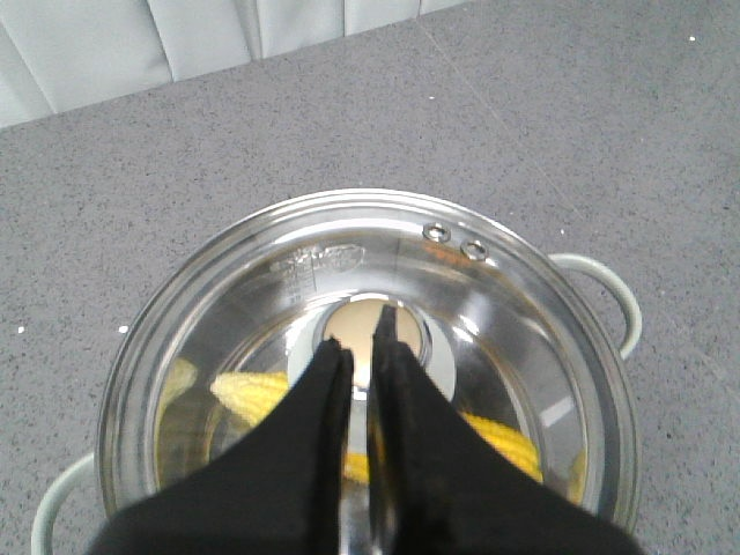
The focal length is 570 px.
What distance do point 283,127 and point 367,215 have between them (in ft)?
0.867

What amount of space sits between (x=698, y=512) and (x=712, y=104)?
1.330 ft

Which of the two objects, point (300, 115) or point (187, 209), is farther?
point (300, 115)

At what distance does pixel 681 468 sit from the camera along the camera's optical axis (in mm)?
378

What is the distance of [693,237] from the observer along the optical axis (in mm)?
484

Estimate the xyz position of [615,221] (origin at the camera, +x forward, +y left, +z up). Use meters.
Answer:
(0.494, -0.212, 0.026)

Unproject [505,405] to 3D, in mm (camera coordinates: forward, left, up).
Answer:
(329, -78, -89)

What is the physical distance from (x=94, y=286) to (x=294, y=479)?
44.0 centimetres

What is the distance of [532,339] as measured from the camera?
0.305m

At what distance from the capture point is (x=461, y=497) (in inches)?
2.51

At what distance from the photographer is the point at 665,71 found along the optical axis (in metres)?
0.607

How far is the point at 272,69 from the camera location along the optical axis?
0.603 metres

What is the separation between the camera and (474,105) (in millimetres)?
575

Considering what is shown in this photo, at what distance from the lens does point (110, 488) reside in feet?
0.782

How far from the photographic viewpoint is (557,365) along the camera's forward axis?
0.952 feet

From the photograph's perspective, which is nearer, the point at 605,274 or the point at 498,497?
the point at 498,497

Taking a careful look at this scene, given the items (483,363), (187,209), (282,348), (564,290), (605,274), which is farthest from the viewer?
(187,209)

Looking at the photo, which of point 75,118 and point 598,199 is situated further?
point 75,118

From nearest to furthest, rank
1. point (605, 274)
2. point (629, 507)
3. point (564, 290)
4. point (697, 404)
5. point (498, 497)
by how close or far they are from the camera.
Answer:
point (498, 497) < point (629, 507) < point (564, 290) < point (605, 274) < point (697, 404)

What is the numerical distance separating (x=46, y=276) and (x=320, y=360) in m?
0.425

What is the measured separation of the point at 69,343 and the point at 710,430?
18.10 inches

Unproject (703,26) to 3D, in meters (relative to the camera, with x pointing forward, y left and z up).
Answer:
(0.652, -0.380, 0.258)

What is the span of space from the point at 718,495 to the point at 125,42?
1.954 feet
